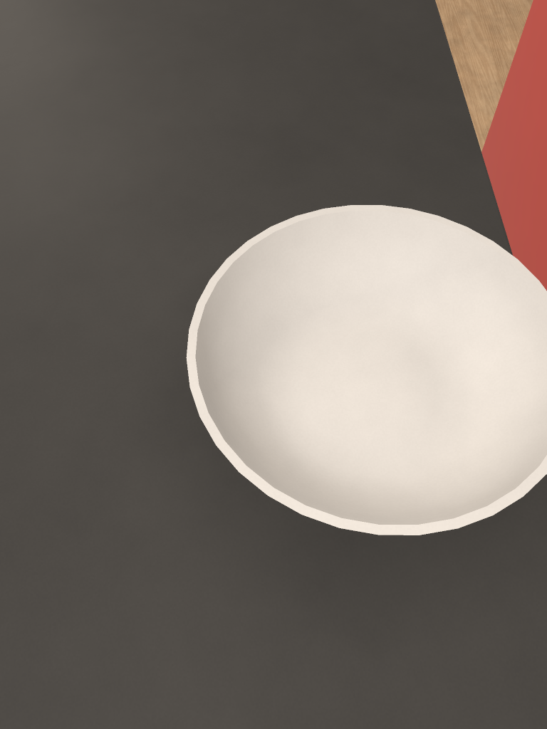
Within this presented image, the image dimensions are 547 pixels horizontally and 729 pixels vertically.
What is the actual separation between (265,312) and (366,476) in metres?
0.074

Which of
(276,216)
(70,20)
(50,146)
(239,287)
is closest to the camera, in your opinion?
(239,287)

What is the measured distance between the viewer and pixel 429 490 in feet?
0.691

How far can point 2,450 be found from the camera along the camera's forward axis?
23.0 centimetres

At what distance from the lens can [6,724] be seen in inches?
7.28

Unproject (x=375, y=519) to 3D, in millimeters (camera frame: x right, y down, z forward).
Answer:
(31, 47, 194)

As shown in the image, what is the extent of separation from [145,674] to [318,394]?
4.31 inches

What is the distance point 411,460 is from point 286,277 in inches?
3.34

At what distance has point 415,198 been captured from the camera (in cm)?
29.6

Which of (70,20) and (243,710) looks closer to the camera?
(243,710)

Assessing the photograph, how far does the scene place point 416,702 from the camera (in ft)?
0.615

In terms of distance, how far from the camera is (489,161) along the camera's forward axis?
1008mm

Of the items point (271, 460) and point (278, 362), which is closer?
point (271, 460)

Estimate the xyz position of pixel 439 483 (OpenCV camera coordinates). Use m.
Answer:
(0.056, 0.040, 0.212)

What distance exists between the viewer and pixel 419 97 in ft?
1.099

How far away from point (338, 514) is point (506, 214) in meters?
0.863

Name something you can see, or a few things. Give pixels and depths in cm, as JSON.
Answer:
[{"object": "bowl", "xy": [375, 369], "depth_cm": 24.3}]

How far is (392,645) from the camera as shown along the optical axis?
0.196 meters
